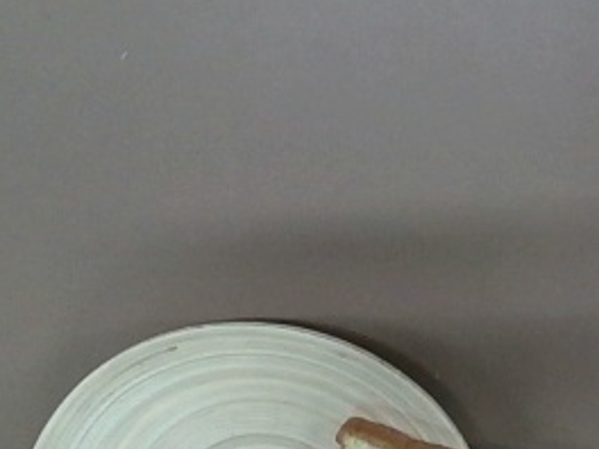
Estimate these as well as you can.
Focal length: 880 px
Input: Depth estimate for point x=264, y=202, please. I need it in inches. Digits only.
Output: 22.1
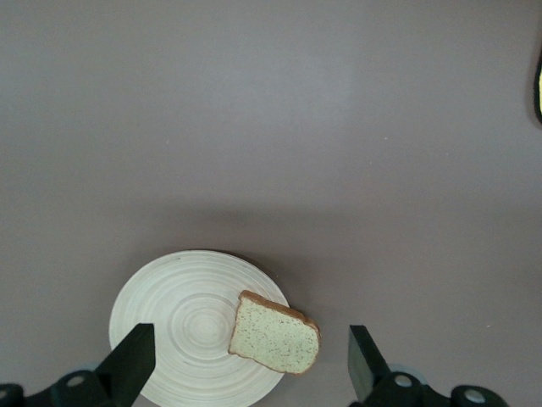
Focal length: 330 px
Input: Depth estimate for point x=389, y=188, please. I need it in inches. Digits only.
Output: 20.7
